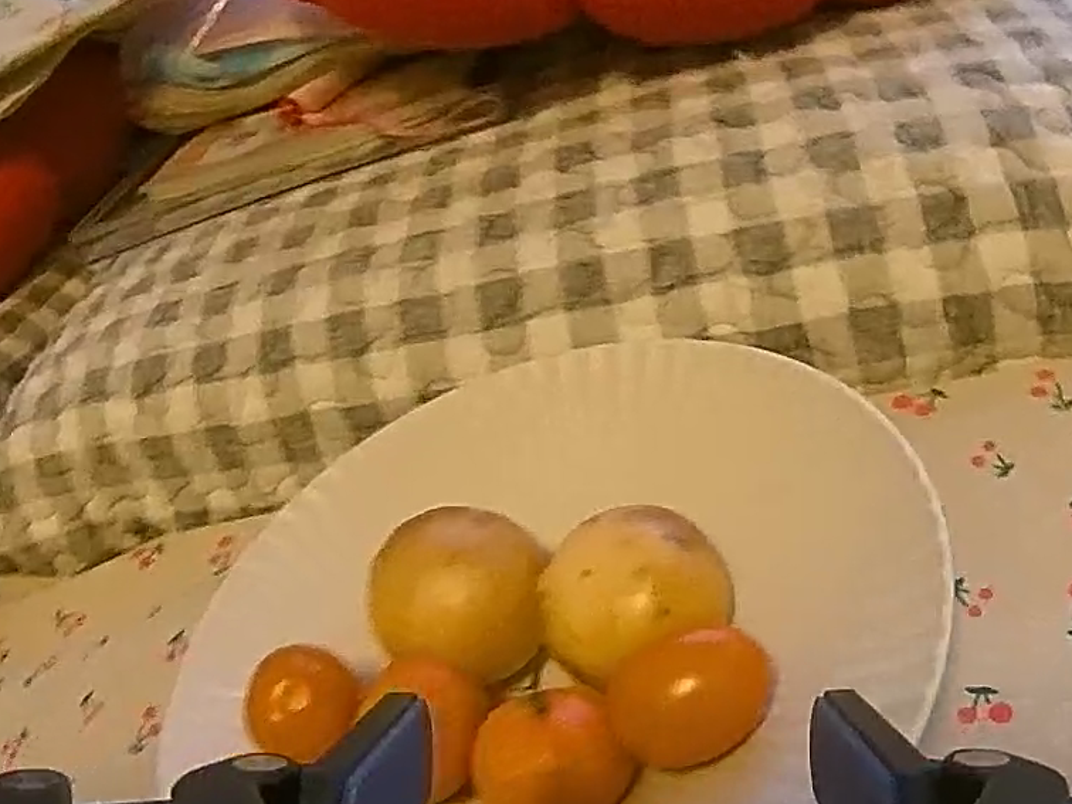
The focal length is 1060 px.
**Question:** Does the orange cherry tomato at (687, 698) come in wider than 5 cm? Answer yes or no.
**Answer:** No.

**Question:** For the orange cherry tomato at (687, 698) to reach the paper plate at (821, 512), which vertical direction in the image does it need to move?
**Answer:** Up.

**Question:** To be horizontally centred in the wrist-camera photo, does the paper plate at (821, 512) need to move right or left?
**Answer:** Left.

